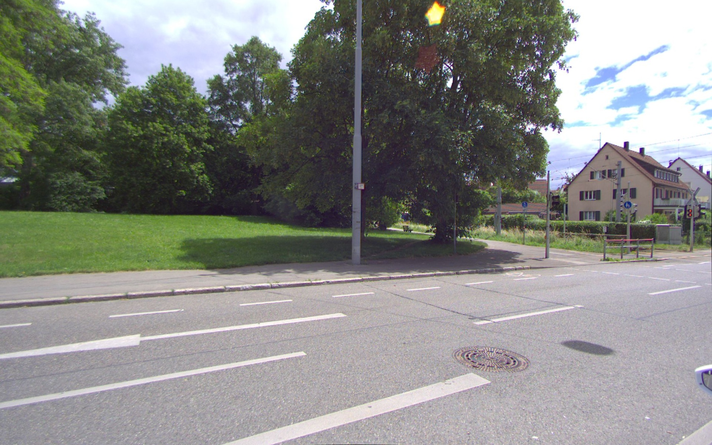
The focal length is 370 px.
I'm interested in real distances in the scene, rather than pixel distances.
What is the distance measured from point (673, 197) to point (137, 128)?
200ft

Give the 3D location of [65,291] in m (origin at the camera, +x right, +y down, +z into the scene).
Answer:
(-5.72, 1.23, 7.11)

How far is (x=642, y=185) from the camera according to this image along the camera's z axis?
47750mm

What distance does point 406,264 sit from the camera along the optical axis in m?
12.3

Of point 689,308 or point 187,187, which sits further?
point 187,187

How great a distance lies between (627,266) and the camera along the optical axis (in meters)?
13.8

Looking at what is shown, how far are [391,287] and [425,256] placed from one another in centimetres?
614

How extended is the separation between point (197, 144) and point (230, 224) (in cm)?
1198

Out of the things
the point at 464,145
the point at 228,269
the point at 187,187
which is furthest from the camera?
the point at 187,187

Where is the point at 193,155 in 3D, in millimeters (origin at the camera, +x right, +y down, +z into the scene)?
(-16130, -6532, 35719)

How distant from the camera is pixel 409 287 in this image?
8.90m

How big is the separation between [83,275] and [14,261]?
2.92 m

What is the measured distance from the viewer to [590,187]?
52.7 m

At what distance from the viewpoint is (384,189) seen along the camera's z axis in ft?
49.1

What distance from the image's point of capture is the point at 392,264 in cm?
1224

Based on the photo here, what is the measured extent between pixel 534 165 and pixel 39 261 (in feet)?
66.2

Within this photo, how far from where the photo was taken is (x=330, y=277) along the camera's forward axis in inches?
378

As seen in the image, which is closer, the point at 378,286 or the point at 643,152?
the point at 378,286

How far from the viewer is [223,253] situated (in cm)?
1344

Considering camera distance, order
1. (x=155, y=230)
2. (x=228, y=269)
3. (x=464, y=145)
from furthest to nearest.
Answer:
(x=155, y=230) > (x=464, y=145) > (x=228, y=269)

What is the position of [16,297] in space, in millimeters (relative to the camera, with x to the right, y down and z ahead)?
(-6112, 1245, 6519)

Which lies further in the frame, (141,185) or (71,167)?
(71,167)

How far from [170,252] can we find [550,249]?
18474 millimetres
